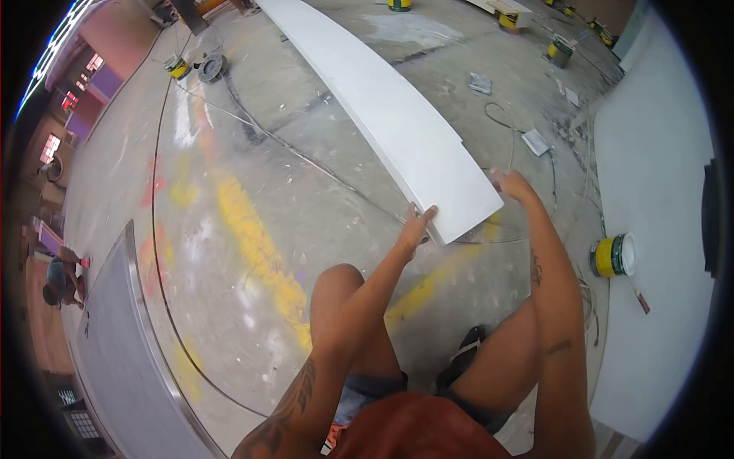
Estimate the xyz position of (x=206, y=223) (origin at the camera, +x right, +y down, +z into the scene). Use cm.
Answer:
(-67.7, 1.7, 84.8)

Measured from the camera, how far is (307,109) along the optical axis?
3.059 ft

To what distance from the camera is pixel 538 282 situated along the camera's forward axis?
0.29 m

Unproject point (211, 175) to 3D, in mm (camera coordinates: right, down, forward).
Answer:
(-701, -202, 903)

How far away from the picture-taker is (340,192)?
0.81 meters

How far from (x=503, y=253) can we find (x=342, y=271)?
55.4 cm

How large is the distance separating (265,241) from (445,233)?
611mm

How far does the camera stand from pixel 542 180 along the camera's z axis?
728 millimetres

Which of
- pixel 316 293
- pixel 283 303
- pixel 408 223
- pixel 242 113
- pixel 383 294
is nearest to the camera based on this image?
pixel 383 294

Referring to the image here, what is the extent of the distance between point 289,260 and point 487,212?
2.053 ft

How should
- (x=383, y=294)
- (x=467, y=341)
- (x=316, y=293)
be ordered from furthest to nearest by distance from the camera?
(x=467, y=341), (x=316, y=293), (x=383, y=294)

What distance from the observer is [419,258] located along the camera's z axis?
2.374 ft

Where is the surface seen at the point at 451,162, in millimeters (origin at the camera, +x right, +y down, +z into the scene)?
(218, -142, 540)

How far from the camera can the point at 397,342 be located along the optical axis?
2.185 ft

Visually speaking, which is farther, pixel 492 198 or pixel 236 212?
pixel 236 212

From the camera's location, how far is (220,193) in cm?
87.3

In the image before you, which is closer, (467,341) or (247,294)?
(467,341)

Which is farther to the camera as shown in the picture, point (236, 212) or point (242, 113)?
point (242, 113)

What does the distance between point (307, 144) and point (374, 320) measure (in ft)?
2.34

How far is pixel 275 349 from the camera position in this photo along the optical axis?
699mm

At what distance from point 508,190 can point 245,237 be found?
86.7 cm

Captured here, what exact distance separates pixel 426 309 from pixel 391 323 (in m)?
0.12

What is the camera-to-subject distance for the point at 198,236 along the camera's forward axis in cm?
83.7
